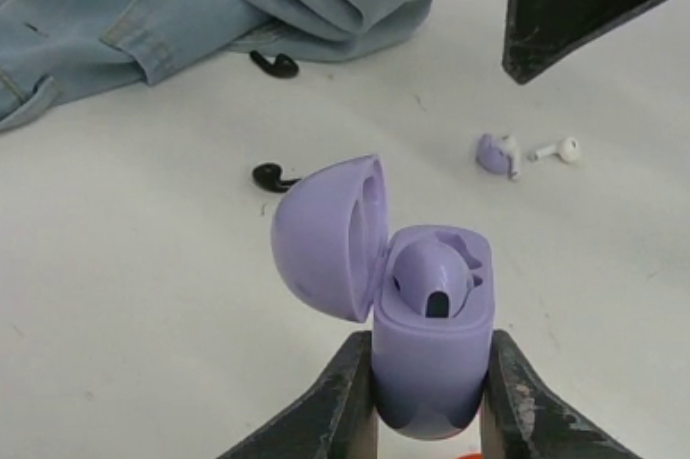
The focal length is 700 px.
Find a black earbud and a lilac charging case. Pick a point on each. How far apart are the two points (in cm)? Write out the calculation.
Black earbud: pixel (265, 175), depth ~ 35.7 cm
Lilac charging case: pixel (428, 279), depth ~ 11.4 cm
Gap in the image plane ~ 9.9 cm
Depth gap = 35.7 - 11.4 = 24.3 cm
Total distance = sqrt(gap in the image plane**2 + depth gap**2) = sqrt(9.9**2 + 24.3**2) = 26.2 cm
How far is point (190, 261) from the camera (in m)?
0.322
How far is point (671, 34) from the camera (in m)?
0.571
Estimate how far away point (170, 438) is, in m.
0.265
